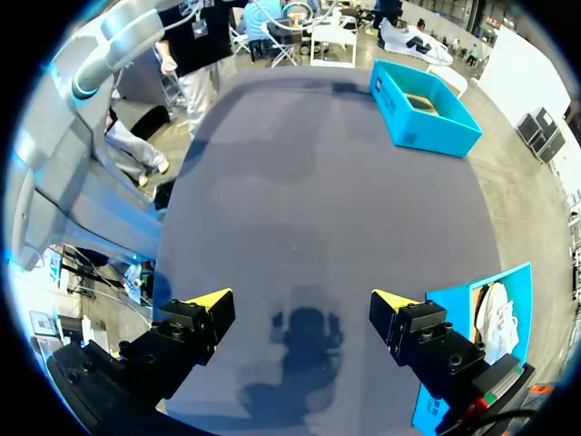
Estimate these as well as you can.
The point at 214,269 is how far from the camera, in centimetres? 37.3 cm
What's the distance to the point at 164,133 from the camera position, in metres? 1.726 m
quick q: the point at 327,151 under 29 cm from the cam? no
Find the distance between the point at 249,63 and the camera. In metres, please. 2.399 m
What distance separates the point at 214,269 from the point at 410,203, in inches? 18.9 in
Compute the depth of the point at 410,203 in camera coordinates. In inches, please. 16.3 in
